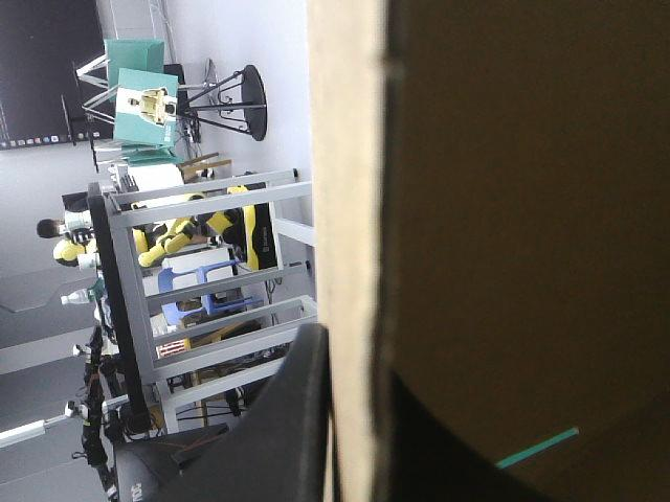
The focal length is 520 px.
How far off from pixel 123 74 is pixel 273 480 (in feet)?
9.99

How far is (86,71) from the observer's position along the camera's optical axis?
9.611 feet

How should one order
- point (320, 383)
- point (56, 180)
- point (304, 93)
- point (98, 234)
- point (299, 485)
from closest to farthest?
point (299, 485) → point (320, 383) → point (98, 234) → point (304, 93) → point (56, 180)

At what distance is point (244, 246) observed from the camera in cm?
343.1

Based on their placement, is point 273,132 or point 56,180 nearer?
point 273,132

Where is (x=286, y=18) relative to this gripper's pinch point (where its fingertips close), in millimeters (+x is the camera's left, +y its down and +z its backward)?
(217, -1035, -2398)

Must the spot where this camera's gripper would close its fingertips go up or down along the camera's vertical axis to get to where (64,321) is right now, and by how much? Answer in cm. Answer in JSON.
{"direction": "down", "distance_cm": 81.1}

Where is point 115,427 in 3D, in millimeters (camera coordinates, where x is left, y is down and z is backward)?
(763, 719, -1855)

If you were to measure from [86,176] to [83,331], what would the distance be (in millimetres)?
1375

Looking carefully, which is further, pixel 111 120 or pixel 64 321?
pixel 64 321

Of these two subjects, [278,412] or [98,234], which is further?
[98,234]

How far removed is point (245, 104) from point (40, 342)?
9.447 ft

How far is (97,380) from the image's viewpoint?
189.8 cm

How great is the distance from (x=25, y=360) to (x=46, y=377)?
0.28m

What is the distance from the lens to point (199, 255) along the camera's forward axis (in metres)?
3.95

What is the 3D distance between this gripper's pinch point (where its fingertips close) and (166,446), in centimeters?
168.4

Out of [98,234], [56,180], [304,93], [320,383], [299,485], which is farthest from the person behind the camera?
[56,180]

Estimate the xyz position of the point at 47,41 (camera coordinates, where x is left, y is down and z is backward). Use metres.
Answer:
(2.224, -1.449, -4.112)

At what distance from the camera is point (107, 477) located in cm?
182.8

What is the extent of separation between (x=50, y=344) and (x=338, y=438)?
16.568 feet

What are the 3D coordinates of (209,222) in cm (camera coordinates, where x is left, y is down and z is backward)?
(80.0, -1.9, -342.8)

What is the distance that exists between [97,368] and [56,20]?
125.32 inches

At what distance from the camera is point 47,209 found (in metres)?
4.37

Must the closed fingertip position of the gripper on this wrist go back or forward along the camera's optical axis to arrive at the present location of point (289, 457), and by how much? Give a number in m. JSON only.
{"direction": "back", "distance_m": 0.053}

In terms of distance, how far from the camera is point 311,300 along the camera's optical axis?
290.9 cm

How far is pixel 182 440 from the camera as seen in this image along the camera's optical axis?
1.61m

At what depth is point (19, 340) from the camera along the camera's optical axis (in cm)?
442.0
